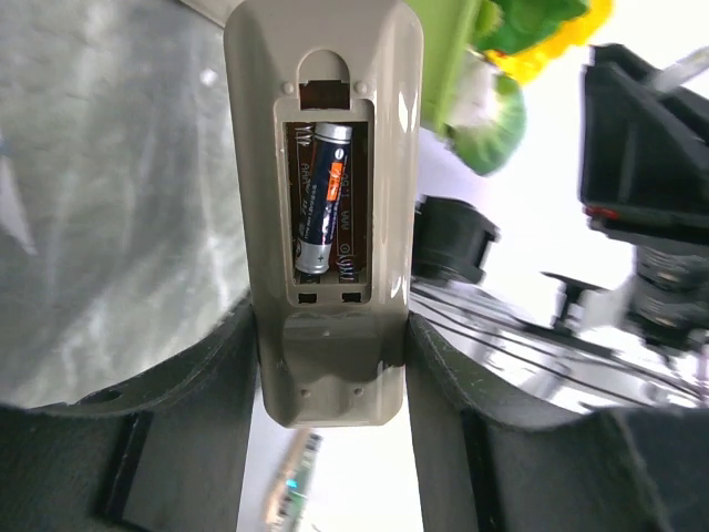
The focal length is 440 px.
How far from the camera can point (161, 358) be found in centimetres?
19.8

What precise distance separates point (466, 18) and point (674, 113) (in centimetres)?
13.1

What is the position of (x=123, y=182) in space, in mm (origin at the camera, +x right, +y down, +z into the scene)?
(-75, -28, 141)

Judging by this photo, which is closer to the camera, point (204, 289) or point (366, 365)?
point (366, 365)

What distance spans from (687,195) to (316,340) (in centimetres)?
21.9

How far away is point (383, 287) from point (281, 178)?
0.043 metres

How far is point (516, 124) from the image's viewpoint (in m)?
0.441

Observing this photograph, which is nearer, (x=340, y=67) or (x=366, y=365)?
(x=340, y=67)

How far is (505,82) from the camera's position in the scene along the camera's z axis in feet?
1.355

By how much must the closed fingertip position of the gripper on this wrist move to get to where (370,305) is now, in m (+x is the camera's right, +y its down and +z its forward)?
(0.011, -0.007, -0.019)

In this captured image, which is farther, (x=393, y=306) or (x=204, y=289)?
(x=204, y=289)

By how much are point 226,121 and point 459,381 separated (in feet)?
0.507

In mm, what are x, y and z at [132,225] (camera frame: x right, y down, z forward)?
(-78, -15, 152)

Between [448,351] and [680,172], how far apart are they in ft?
0.659

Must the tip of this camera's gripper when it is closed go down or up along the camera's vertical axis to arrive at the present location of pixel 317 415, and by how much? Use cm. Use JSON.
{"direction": "down", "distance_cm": 3.1}

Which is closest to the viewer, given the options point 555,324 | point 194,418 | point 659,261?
point 194,418

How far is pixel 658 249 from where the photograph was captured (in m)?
0.255

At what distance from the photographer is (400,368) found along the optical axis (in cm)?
14.3

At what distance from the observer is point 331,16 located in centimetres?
9.8

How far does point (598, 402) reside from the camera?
636 mm

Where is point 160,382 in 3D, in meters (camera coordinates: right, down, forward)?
(-0.037, 0.022, 0.083)

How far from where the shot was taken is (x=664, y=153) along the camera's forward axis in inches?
8.75

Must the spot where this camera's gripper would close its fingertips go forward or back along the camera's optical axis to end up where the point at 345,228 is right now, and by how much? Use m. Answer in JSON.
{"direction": "back", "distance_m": 0.027}

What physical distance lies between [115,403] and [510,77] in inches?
17.95

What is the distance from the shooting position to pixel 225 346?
106mm

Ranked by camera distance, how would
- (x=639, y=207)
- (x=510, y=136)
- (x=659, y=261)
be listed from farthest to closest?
1. (x=510, y=136)
2. (x=659, y=261)
3. (x=639, y=207)

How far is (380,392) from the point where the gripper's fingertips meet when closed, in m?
0.028
